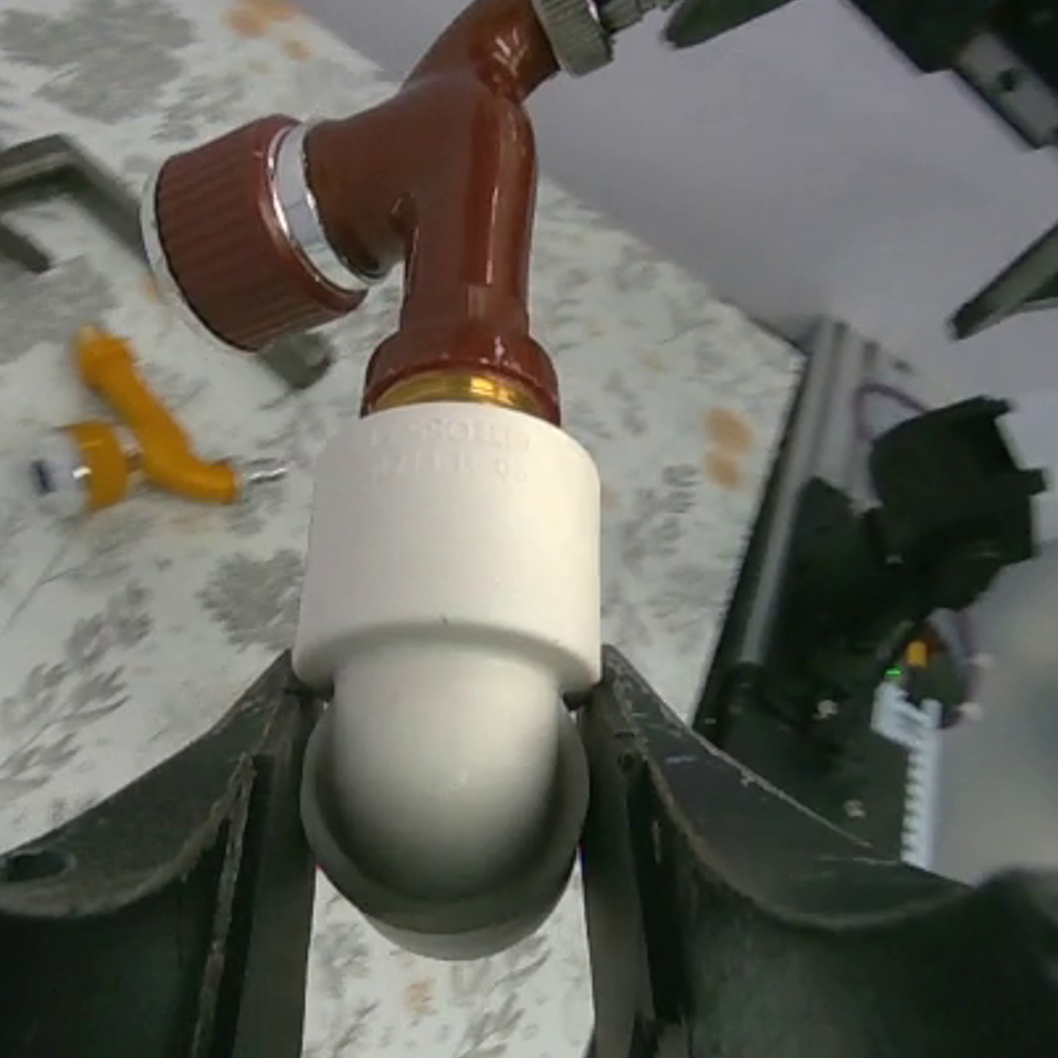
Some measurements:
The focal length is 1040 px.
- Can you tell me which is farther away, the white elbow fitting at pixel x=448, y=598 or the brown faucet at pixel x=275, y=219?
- The brown faucet.
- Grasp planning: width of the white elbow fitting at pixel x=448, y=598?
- 35 mm.
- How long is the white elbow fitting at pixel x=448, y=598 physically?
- 63 mm.
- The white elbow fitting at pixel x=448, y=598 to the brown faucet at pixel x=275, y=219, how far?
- 91 mm.
